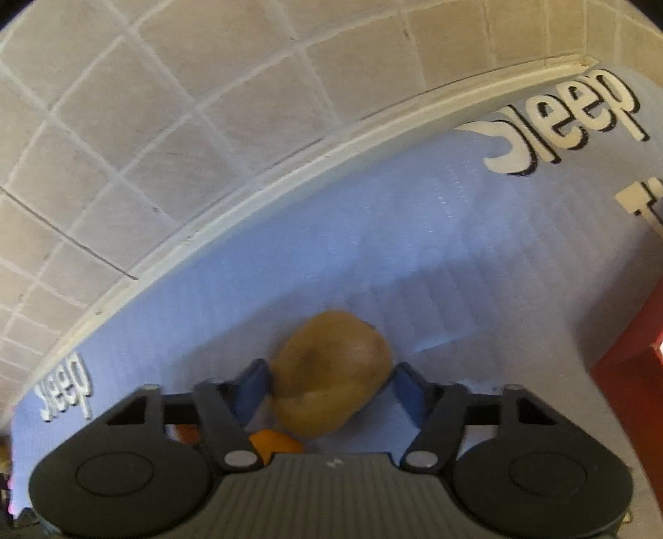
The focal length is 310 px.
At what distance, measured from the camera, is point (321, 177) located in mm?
218

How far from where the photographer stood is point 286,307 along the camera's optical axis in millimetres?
193

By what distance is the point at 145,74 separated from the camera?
122 millimetres

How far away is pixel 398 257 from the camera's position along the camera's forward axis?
18.0 cm

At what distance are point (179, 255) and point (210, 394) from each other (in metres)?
0.194

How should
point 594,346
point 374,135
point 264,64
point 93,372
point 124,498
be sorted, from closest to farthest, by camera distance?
point 124,498
point 594,346
point 264,64
point 374,135
point 93,372

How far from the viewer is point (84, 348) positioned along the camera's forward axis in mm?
252

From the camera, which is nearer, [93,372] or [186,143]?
[186,143]

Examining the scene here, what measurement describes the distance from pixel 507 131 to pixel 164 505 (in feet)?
0.845

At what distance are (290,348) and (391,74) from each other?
0.193 metres

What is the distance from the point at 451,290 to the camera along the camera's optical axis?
0.535 feet

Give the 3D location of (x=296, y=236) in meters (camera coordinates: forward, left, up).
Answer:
(0.208, 0.026, 0.038)

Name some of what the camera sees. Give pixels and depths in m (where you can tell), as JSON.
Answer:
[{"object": "brown kiwi", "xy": [332, 371], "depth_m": 0.132}, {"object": "orange fruit", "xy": [274, 444], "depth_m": 0.153}, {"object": "red-rimmed tray", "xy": [629, 394]}]

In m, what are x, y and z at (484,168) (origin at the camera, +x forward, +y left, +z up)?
(0.178, -0.101, 0.084)

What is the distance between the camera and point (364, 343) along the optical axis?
13.4 cm

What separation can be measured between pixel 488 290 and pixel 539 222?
0.059 meters

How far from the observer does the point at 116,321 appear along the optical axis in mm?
247

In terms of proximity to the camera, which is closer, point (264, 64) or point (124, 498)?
point (124, 498)
